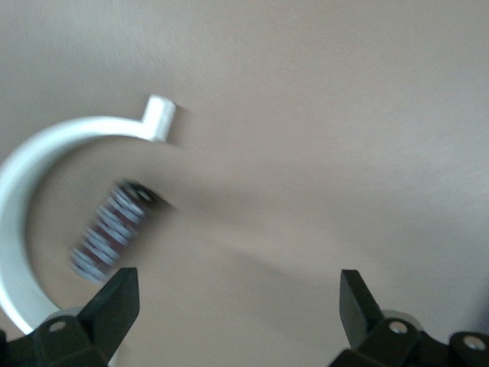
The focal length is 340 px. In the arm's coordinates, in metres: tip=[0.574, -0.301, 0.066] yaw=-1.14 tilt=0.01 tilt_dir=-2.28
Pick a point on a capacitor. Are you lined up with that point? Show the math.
Capacitor: pixel (111, 231)
Going straight down, the gripper lands at: (245, 237)
Gap right in the picture: about -0.081 m
Gap up in the picture: about 0.014 m
Picture right, in the arm's axes = (cos(yaw), sin(yaw)) = (cos(-1.14), sin(-1.14)) = (0.418, -0.909)
Picture up, in the arm's axes = (-sin(yaw), cos(yaw)) = (0.909, 0.418)
Move = gap right * picture right + gap up * picture up = -0.081 * (0.418, -0.909) + 0.014 * (0.909, 0.418) = (-0.021, 0.079) m
Goal = tip + move = (0.574, -0.301) + (-0.021, 0.079) = (0.553, -0.222) m
Distance to move = sqrt((-0.021)^2 + 0.079^2) = 0.082 m
Lined up (within 0.02 m)? 0.082 >= 0.02, so no
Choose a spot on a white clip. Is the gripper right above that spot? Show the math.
White clip: pixel (18, 199)
Going straight down, the gripper lands at: (245, 237)
Gap right in the picture: about -0.155 m
Gap up in the picture: about 0.032 m
Picture right, in the arm's axes = (cos(yaw), sin(yaw)) = (cos(-1.14), sin(-1.14)) = (0.418, -0.909)
Picture up, in the arm's axes = (-sin(yaw), cos(yaw)) = (0.909, 0.418)
Move = gap right * picture right + gap up * picture up = -0.155 * (0.418, -0.909) + 0.032 * (0.909, 0.418) = (-0.036, 0.154) m
Goal = tip + move = (0.574, -0.301) + (-0.036, 0.154) = (0.538, -0.147) m
Distance to move = sqrt((-0.036)^2 + 0.154^2) = 0.158 m
Lined up (within 0.02 m)? 0.158 >= 0.02, so no
